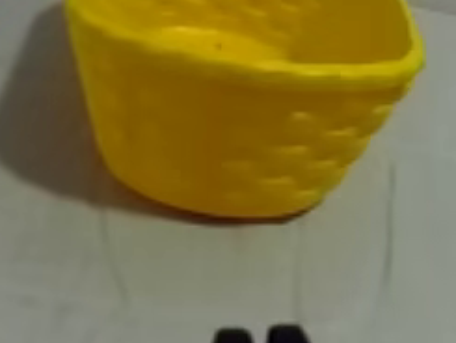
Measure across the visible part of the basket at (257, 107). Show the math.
Actual size: about 17.0 cm
Opposite edges: (65, 8), (391, 106)
Size in pixels = sqrt((391 - 65)^2 + (106 - 8)^2) = 340 px
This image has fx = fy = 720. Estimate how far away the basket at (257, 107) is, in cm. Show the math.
Distance from the camera = focal length * actual size / size in pixels = 720 * 17.0 / 340 = 36.0 cm
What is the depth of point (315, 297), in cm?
38.6
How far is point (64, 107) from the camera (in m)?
0.46
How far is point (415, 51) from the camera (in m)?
0.36
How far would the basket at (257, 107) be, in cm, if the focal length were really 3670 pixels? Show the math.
Distance from the camera = focal length * actual size / size in pixels = 3670 * 17.0 / 340 = 183.5 cm
